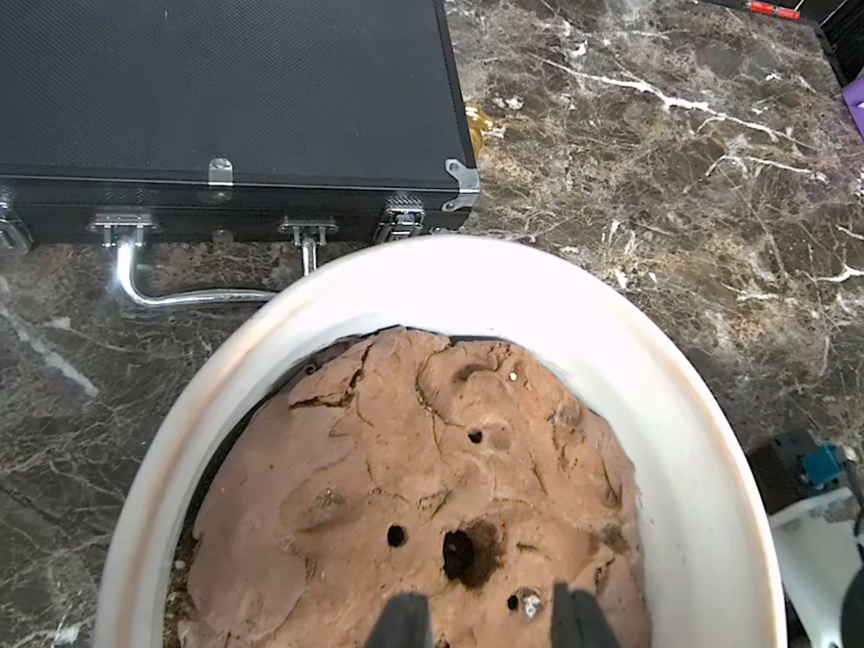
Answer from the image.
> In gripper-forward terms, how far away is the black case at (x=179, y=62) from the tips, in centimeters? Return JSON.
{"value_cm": 27.5}
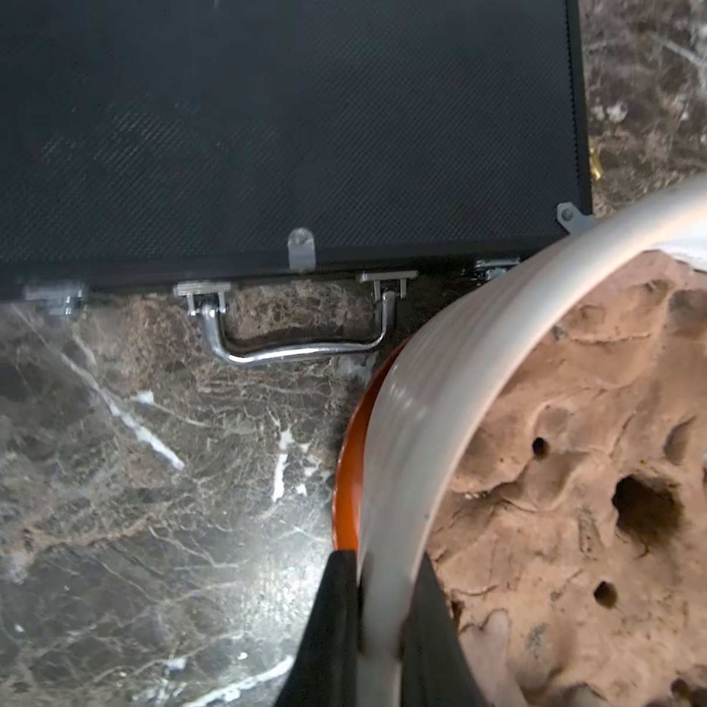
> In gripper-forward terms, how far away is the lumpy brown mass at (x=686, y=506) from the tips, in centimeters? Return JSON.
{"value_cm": 2.6}
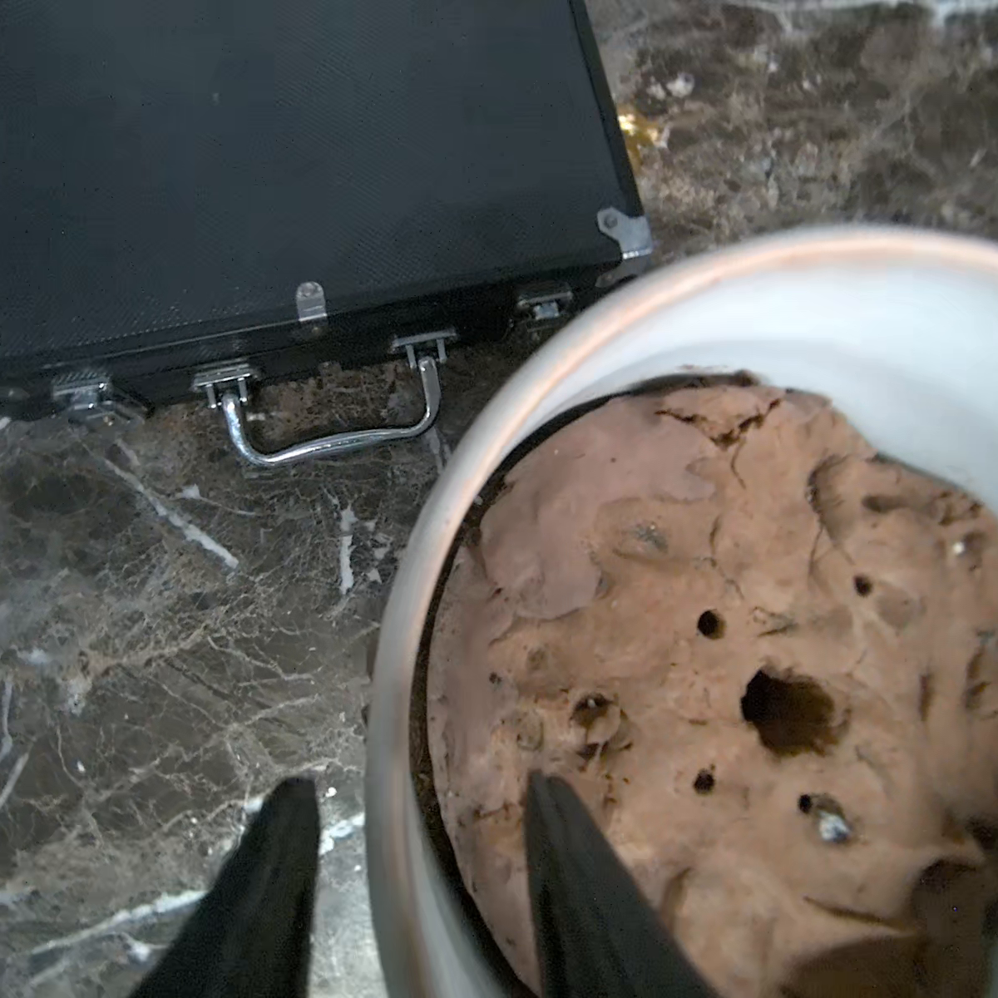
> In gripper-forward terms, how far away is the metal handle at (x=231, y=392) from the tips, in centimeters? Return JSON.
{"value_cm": 19.0}
